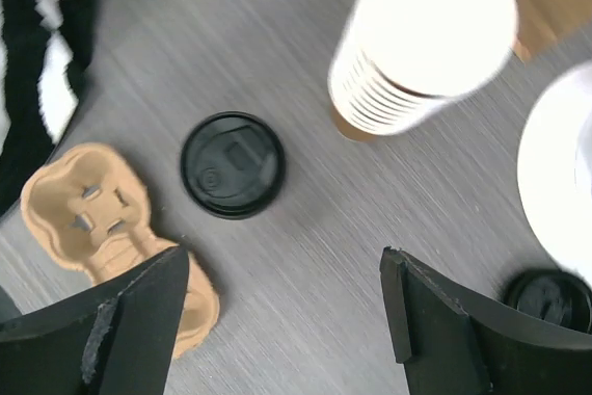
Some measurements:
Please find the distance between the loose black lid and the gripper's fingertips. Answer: 38.4 centimeters.
